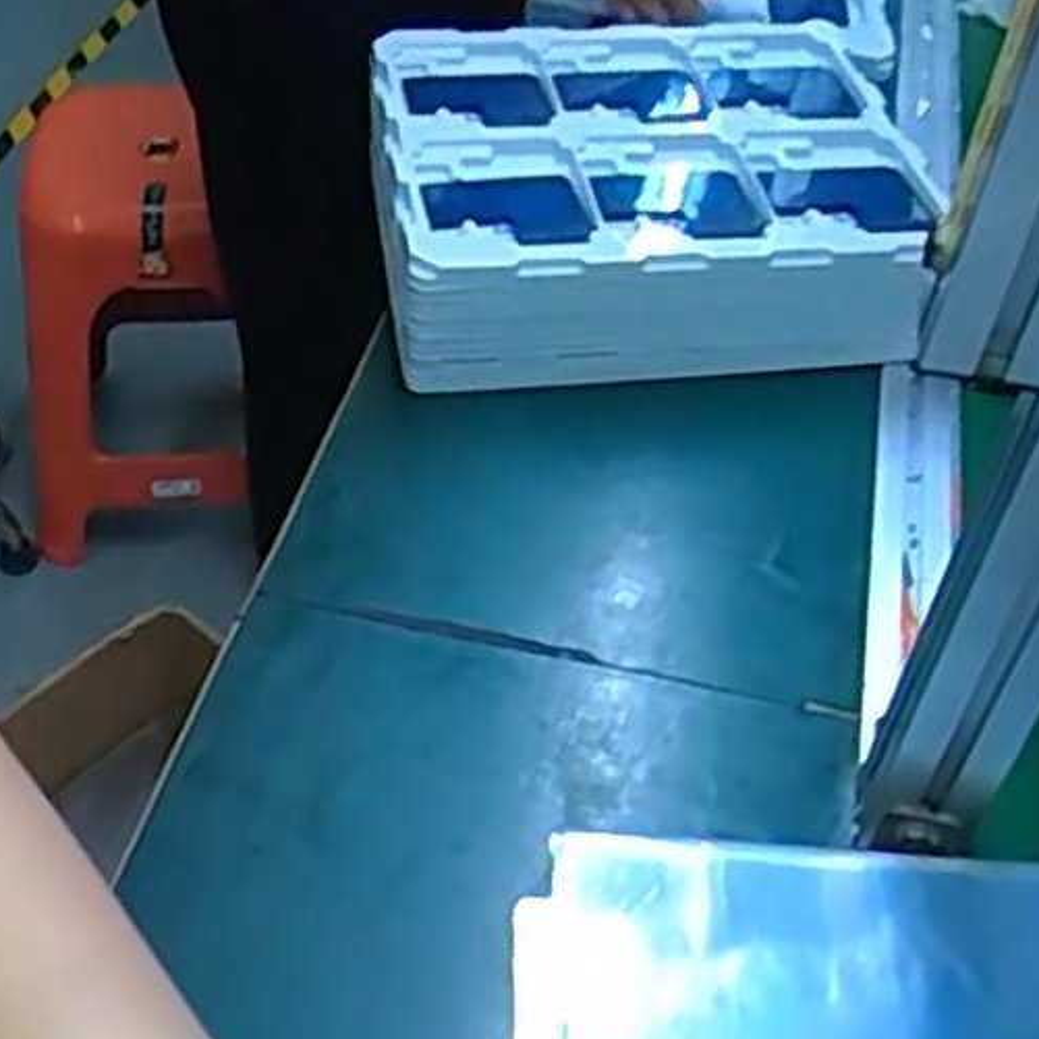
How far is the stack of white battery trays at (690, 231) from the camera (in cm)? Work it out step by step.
Edges: (379, 213), (940, 195)
Actual size ≈ 35.6 cm
Apparent size = sqrt((940 - 379)^2 + (213 - 195)^2) = 561 px
Focal length ≈ 1380 px
Depth = focal length * actual size / apparent size = 1380 * 35.6 / 561 = 87.6 cm
